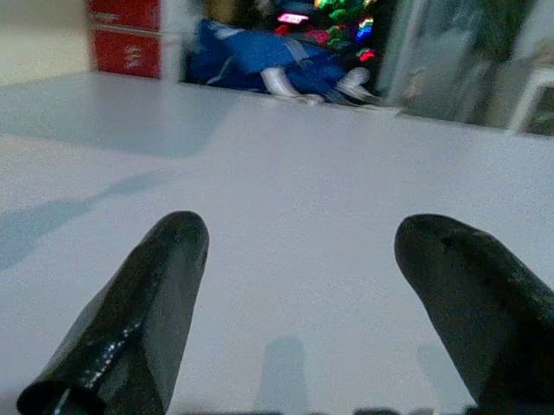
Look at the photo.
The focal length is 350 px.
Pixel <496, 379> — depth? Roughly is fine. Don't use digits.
seven centimetres
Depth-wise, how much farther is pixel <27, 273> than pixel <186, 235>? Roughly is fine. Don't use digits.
eleven centimetres
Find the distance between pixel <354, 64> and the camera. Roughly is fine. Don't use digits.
one hundred four centimetres
